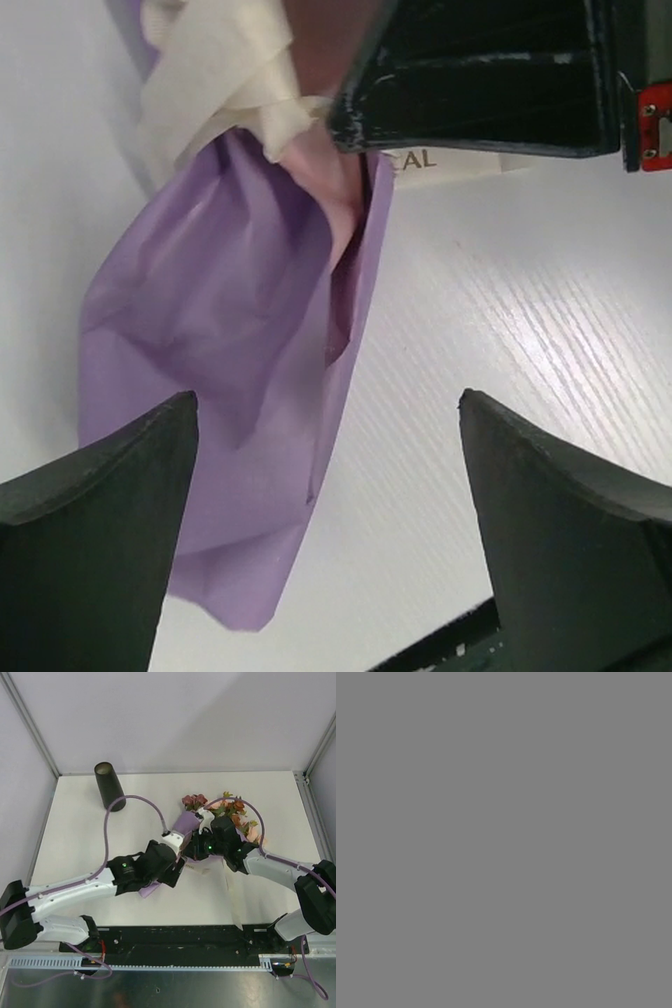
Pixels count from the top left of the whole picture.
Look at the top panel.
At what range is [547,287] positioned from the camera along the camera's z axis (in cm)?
26.8

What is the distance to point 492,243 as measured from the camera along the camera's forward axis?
10.56 inches

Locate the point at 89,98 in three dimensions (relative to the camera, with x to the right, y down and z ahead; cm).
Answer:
(-12.6, -12.1, 27.1)

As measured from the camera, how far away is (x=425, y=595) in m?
0.274

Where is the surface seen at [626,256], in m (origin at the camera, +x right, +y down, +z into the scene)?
(0.145, -0.039, 0.267)

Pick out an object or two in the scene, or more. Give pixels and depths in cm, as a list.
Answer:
- paper (220, 351): 21.0 cm

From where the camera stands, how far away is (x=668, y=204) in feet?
0.873

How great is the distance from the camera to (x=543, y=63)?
124 millimetres

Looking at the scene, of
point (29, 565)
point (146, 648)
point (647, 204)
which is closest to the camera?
point (29, 565)

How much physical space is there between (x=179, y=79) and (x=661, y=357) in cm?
25.4

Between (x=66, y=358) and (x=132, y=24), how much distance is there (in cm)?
17.5

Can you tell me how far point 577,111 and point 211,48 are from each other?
11.3 centimetres

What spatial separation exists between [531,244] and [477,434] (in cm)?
16.5

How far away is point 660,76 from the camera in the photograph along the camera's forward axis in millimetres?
101

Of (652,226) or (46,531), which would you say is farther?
(652,226)

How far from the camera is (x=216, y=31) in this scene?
0.166m

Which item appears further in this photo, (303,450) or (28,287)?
(28,287)

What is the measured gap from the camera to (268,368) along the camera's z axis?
8.10 inches
